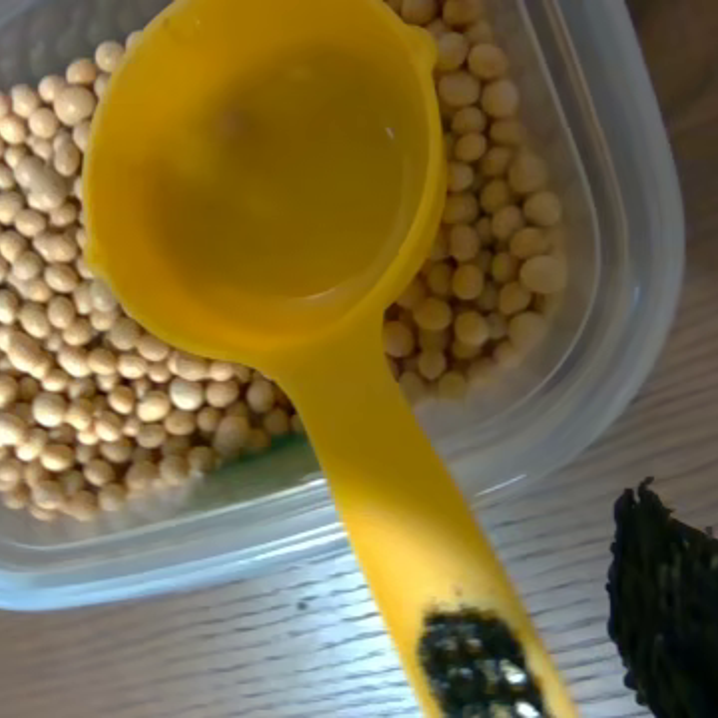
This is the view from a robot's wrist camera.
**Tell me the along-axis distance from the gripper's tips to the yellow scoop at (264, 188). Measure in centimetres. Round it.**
6 centimetres

